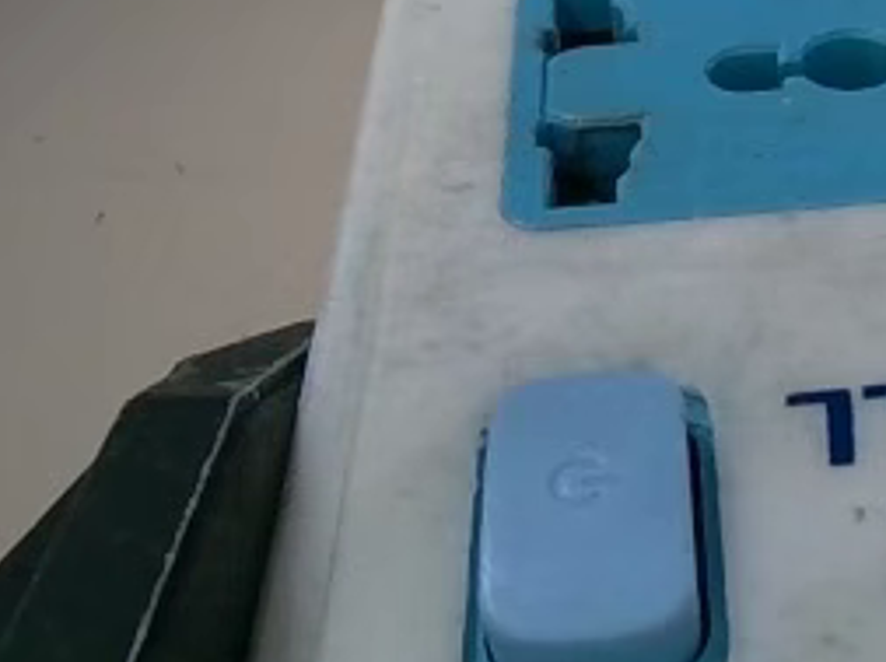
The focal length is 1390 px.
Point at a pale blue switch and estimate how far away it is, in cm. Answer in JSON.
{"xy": [590, 576], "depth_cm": 6.4}
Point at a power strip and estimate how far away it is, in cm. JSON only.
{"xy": [817, 569], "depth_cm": 6.7}
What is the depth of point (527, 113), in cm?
9.5
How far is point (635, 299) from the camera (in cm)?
8.0
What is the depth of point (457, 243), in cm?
8.5
